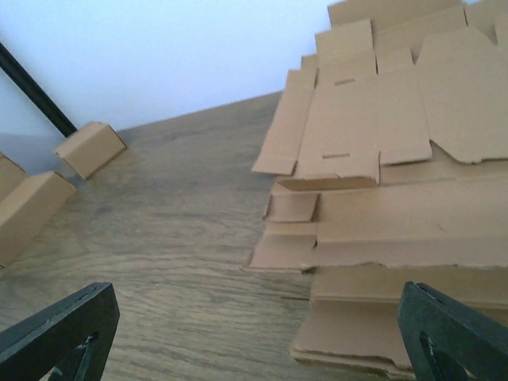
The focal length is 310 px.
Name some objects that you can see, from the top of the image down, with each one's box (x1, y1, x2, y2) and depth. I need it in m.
1. flattened cardboard box: [295, 27, 508, 186]; 0.346 m
2. black pole: [0, 43, 77, 137]; 0.770 m
3. small cardboard box: [54, 121, 126, 179]; 0.623 m
4. flattened cardboard box: [0, 172, 75, 267]; 0.530 m
5. flattened cardboard box: [244, 176, 508, 272]; 0.239 m
6. flattened cardboard box: [311, 264, 508, 309]; 0.235 m
7. flattened cardboard box: [290, 300, 508, 379]; 0.199 m

